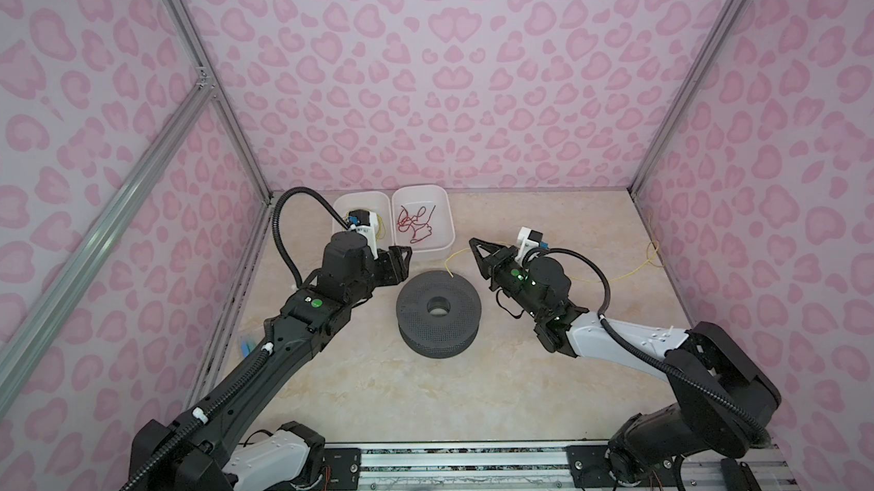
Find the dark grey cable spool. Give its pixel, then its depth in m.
(445, 330), 0.863 m
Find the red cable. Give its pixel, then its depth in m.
(405, 221), 1.144 m
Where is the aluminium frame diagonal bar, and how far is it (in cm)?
(103, 234), 62.8 cm
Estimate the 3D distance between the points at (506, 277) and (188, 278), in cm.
72.9
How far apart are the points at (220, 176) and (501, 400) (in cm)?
90.1
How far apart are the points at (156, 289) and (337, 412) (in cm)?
45.7
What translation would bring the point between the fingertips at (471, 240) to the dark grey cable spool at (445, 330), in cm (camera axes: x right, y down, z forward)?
-5.4, 20.3, 4.3
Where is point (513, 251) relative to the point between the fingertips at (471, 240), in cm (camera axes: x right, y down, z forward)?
7.0, 1.8, -8.6
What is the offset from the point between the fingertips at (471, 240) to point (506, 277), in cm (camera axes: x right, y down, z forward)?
5.7, 6.7, -8.6
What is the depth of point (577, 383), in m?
0.857
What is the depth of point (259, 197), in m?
1.240
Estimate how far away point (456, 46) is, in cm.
92.8
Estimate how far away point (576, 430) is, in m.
0.800
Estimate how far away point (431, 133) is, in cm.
110.9
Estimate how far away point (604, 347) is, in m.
0.586
